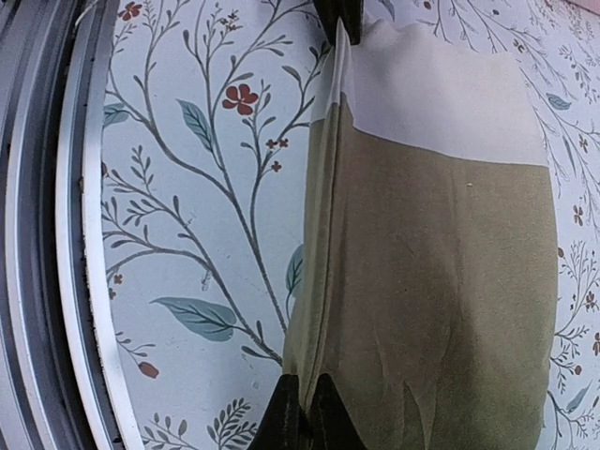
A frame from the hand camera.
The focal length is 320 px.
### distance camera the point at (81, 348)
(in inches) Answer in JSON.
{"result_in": 4.7}

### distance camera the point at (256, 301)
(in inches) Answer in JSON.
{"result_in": 4.7}

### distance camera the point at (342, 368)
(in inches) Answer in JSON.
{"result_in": 4.5}

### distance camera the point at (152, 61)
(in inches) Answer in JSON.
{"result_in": 5.1}

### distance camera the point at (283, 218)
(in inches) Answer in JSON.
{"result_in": 5.0}

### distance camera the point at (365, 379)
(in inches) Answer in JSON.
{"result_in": 4.5}

